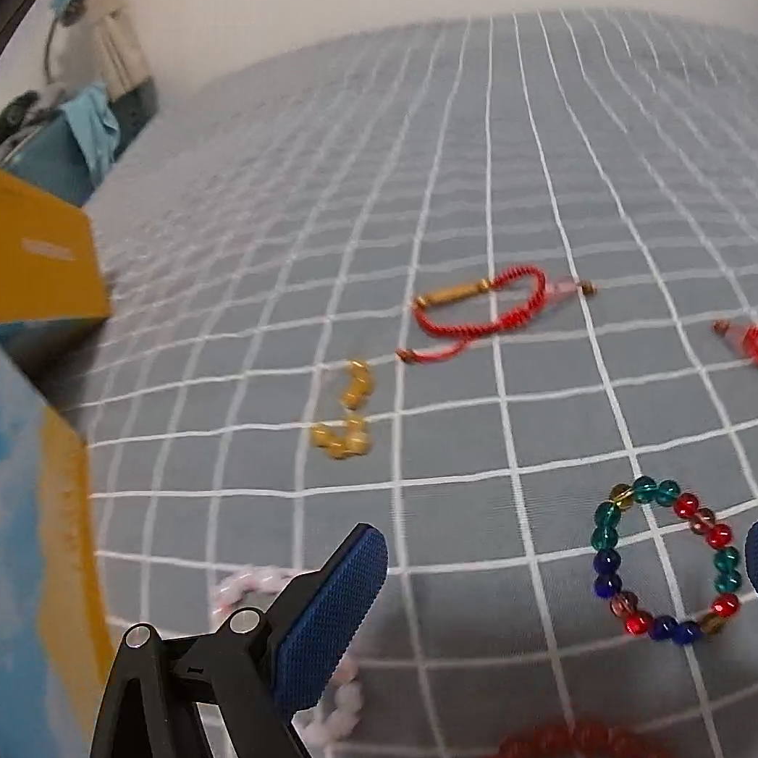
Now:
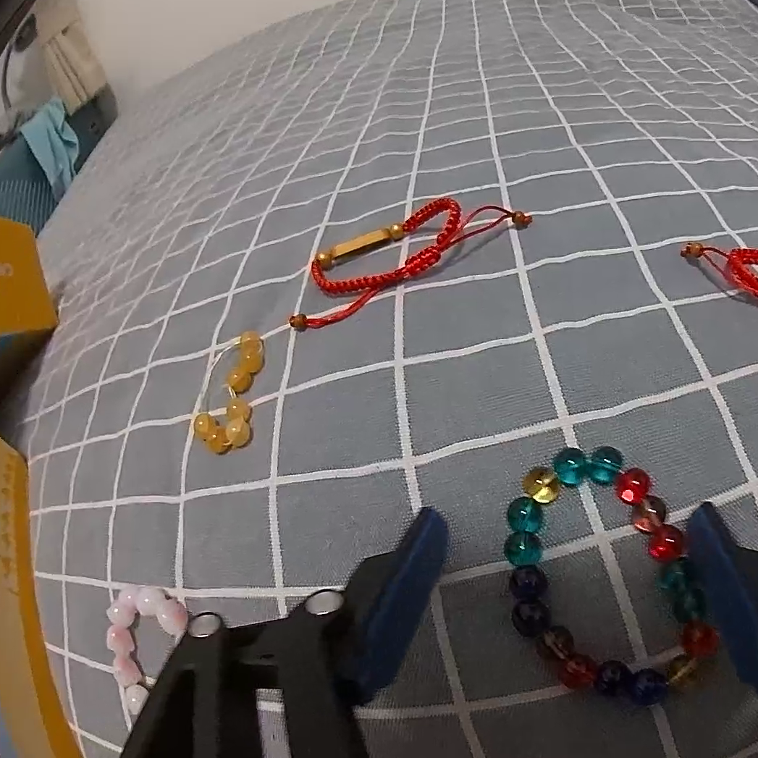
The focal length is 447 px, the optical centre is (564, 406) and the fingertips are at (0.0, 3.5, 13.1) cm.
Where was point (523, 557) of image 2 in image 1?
[605, 544]
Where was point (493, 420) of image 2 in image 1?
[578, 448]
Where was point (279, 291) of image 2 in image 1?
[381, 325]
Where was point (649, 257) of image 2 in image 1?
[687, 330]
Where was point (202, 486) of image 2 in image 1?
[321, 485]
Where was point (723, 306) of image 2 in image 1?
[741, 372]
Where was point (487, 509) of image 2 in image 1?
[577, 508]
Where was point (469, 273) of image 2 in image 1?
[549, 330]
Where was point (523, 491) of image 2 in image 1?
[609, 499]
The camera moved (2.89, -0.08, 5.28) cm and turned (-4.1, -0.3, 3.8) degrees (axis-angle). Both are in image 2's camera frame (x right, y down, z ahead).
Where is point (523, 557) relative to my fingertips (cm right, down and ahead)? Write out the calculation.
In image 1: (605, 544)
Lens distortion: small
With the camera's turn undone = (605, 544) rotated by (4.1, 0.3, -3.8) degrees = (614, 507)
Shift in x = 614 - 523 = 91 px
Pixels from centre = 614 - 564 = 50 px
Depth = (focal length * move right - pixels from centre * move ahead) / shift = (447 * 2.89 - 50 * 5.28) / 91 = (1291.83 - 264) / 91 = 1027.83 / 91 = 11.3 cm
Right of the camera ≈ -1.1 cm
Down from the camera ≈ 4.0 cm
From the fingertips = (right, down, depth) - fingertips = (-1.1, 4.0, 11.3) - (0.0, 3.5, 13.1) = (-1.1, 0.5, -1.8) cm
If I closed now, would that point be between the fingertips? yes
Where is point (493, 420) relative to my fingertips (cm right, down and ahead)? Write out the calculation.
In image 1: (578, 448)
Lens distortion: small
With the camera's turn undone = (578, 448) rotated by (4.1, 0.3, -3.8) degrees = (582, 415)
Shift in x = 582 - 493 = 89 px
Pixels from centre = 582 - 564 = 18 px
Depth = (focal length * move right - pixels from centre * move ahead) / shift = (447 * 2.89 - 18 * 5.28) / 89 = (1291.83 - 95.04) / 89 = 1196.79 / 89 = 13.4 cm
Right of the camera = (x - centre x) * depth / focal length = (493 - 564) * 13.4 / 447 = -2.1 cm
Down from the camera = (y - centre y) * depth / focal length = (420 - 406) * 13.4 / 447 = 0.4 cm
From the fingertips = (right, down, depth) - fingertips = (-2.1, 0.4, 13.4) - (0.0, 3.5, 13.1) = (-2.1, -3.1, 0.3) cm
If I closed now, would that point be between the fingertips? no
